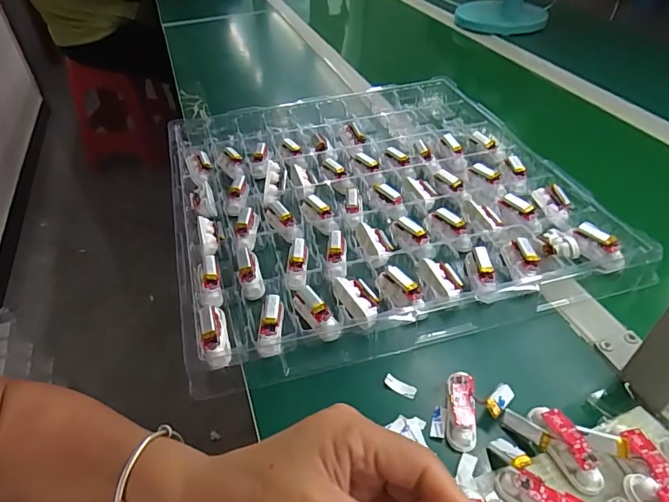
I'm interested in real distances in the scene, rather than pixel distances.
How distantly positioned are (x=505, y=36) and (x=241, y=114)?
671mm

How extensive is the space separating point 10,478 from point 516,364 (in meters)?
0.39

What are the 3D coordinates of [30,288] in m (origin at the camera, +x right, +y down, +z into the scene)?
(-1.049, 0.129, 1.480)

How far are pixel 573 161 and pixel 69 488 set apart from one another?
1.18 m

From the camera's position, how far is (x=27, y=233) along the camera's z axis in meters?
1.58

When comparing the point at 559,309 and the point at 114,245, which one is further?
the point at 114,245

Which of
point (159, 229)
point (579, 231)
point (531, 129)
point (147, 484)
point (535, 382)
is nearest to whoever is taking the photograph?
point (147, 484)

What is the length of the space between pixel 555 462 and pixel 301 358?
207mm

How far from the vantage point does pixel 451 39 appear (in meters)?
1.14

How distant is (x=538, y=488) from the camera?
307 millimetres

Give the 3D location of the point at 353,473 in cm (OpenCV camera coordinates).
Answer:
(0.8, 10.2, 20.7)

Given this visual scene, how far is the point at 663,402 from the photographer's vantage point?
360mm

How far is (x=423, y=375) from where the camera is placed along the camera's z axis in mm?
387

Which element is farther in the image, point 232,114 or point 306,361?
point 232,114

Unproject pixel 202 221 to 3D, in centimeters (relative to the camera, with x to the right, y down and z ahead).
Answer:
(-15.7, -3.5, 52.2)

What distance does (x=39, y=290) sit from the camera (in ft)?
4.88

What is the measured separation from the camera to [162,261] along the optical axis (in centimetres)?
165.2

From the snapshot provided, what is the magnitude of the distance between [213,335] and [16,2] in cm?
259.2

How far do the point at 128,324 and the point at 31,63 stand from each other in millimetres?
1664

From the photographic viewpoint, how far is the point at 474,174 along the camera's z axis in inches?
22.78

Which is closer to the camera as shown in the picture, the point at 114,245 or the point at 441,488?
the point at 441,488

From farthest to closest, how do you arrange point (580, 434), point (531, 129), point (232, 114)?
point (531, 129) > point (232, 114) > point (580, 434)

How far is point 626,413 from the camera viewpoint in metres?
0.37
